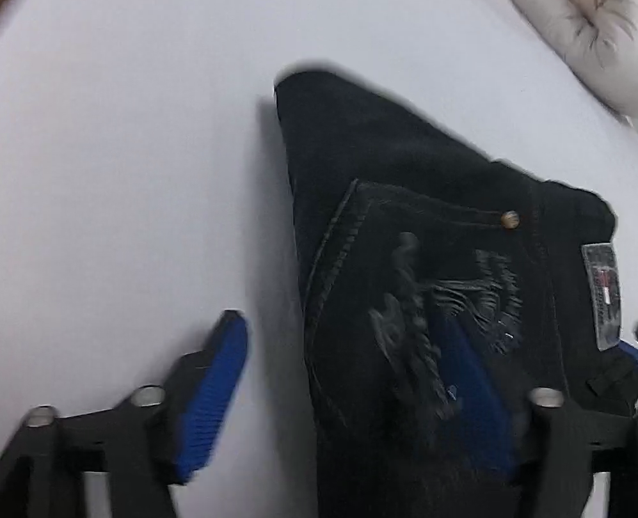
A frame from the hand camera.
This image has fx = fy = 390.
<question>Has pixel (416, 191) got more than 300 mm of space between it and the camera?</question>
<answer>no</answer>
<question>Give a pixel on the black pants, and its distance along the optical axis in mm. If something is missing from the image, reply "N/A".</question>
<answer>(420, 291), 131 mm</answer>
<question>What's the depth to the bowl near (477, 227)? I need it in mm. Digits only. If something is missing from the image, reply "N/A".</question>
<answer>N/A</answer>
